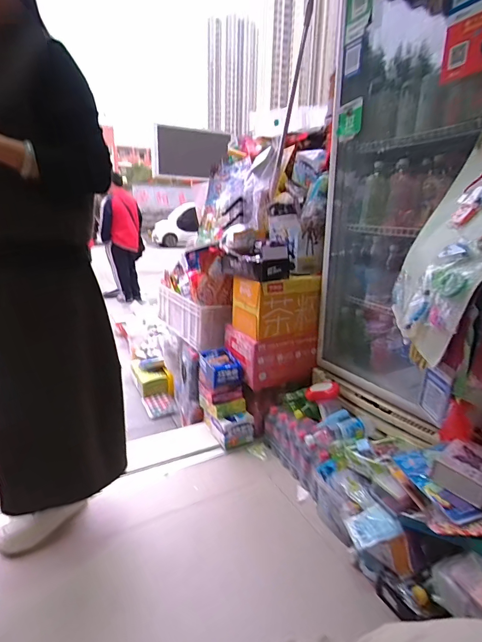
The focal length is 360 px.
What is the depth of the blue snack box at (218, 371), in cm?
141.1
